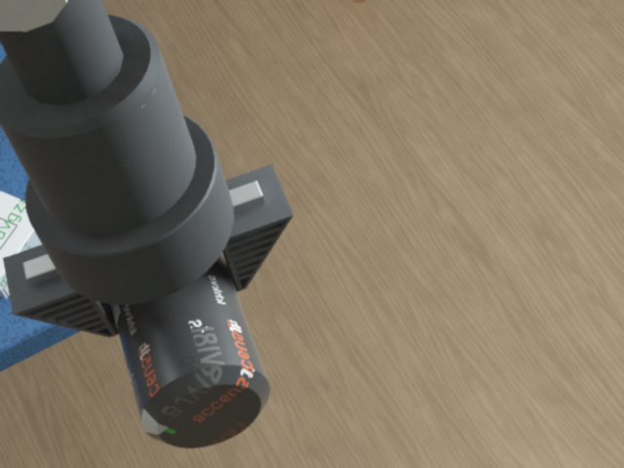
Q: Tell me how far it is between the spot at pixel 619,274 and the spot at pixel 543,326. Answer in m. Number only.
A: 0.15
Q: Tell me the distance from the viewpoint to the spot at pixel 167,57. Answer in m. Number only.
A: 1.97
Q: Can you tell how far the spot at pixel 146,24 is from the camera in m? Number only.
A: 2.01
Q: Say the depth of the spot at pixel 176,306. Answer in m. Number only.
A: 0.51
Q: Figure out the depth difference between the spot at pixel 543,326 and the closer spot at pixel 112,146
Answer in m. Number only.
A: 1.24
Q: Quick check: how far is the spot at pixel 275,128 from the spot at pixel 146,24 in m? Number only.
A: 0.34
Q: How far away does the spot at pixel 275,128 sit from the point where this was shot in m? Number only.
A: 1.87
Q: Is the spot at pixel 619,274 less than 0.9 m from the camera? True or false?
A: false
